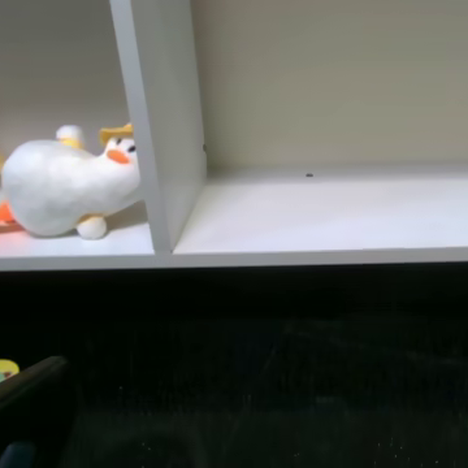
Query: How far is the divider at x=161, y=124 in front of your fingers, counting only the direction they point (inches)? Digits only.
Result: 9.4
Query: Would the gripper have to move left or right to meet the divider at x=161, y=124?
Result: left
